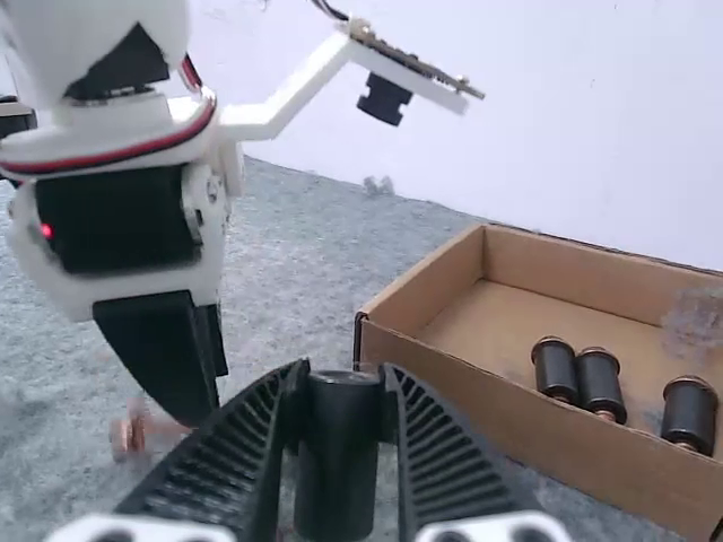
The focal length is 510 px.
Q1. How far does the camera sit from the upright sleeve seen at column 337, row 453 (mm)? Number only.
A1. 121

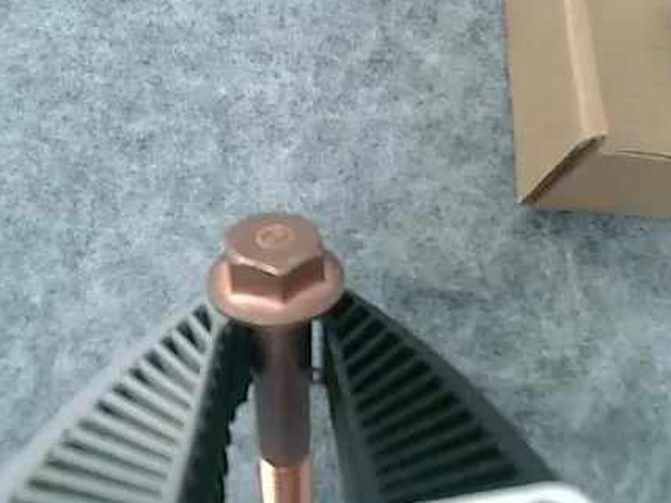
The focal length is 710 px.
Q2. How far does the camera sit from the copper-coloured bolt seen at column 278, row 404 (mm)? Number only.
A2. 125

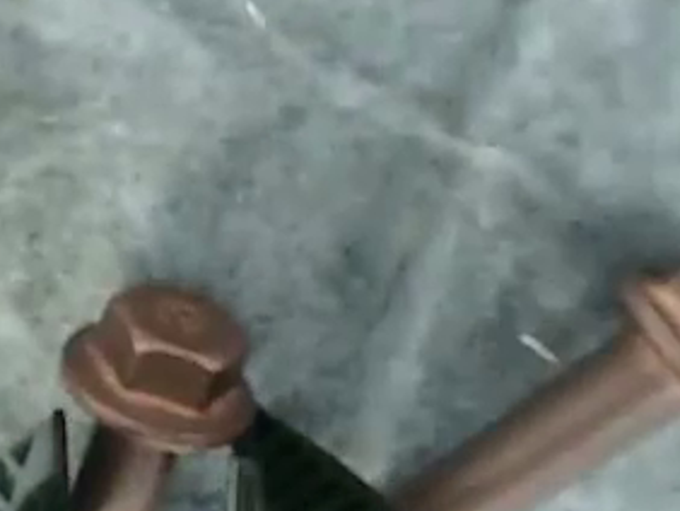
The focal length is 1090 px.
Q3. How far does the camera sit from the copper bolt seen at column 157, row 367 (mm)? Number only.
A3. 106

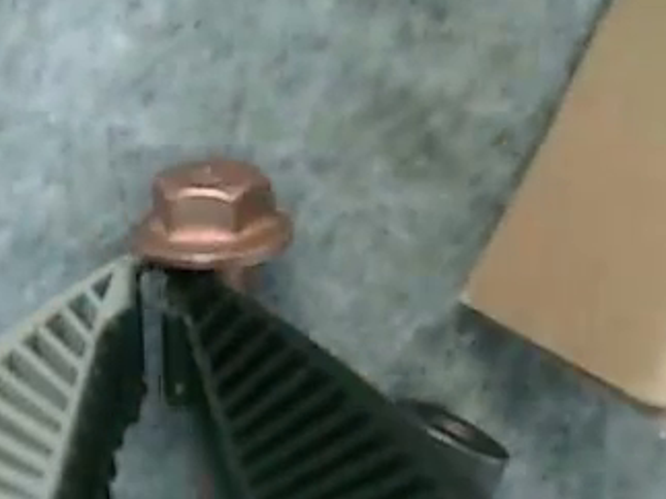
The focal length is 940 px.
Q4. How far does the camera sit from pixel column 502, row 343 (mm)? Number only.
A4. 161

